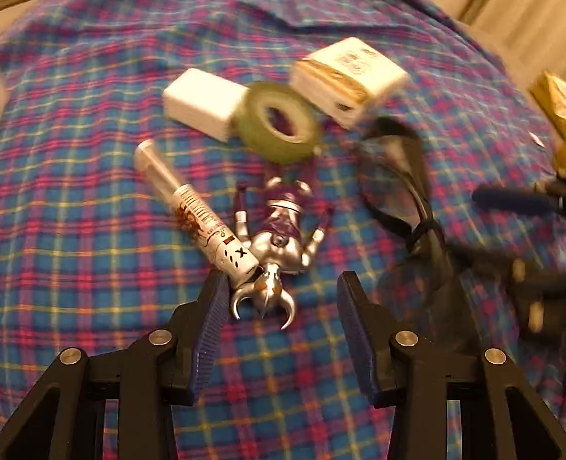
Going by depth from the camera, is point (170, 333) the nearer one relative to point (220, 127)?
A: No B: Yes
B
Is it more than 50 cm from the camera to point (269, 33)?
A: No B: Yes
A
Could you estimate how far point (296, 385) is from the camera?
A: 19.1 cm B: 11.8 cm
B
